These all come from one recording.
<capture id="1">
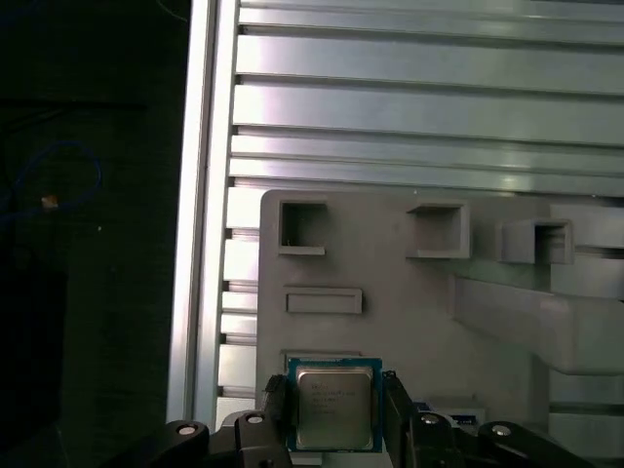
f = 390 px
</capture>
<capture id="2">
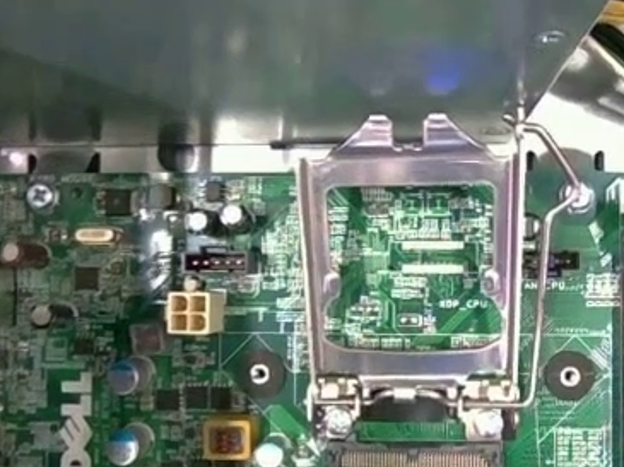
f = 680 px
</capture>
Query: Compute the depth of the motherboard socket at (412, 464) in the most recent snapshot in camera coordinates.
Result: 156 millimetres.
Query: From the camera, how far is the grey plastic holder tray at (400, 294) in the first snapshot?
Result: 285 millimetres.
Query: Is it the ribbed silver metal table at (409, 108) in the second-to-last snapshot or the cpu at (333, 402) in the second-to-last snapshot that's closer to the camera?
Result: The cpu.
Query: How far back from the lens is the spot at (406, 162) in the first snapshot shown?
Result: 296 millimetres.
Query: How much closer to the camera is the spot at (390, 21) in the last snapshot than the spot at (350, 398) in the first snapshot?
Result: 50 millimetres.
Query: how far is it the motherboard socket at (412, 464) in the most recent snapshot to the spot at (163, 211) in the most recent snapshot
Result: 87 millimetres.
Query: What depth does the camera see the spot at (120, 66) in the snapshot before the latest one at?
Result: 1156 millimetres.
